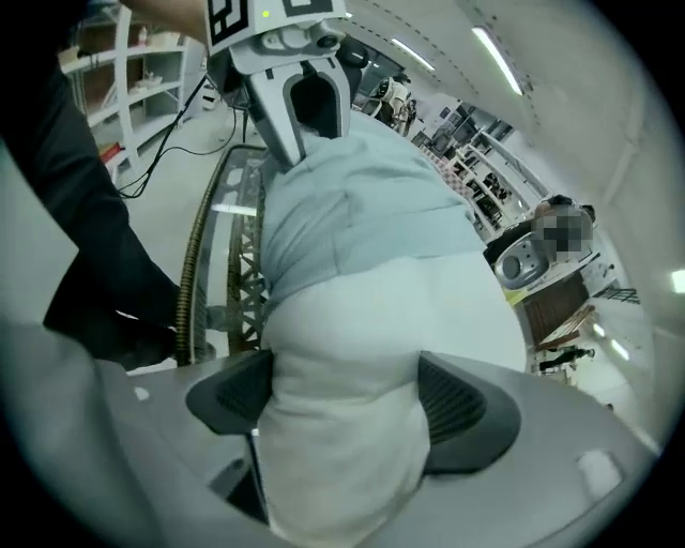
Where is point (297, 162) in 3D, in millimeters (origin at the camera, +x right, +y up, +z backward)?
(-43, 106, -132)

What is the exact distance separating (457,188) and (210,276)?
2.719m

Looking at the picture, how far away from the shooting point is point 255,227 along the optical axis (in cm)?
21.4

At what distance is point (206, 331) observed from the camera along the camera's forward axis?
138mm

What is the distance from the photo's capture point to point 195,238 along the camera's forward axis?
15.9 cm

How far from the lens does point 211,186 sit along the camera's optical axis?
0.652ft

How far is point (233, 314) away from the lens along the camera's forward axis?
0.519ft

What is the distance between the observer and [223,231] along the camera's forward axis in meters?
0.193

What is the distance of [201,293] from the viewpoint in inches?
5.92

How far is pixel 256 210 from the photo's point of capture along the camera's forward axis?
0.229 meters

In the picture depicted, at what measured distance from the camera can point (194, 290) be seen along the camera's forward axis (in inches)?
5.66

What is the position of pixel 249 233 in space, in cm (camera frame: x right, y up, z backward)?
(-13.1, 5.7, -20.7)

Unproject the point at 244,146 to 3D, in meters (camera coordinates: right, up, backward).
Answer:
(-0.222, 0.291, -0.275)
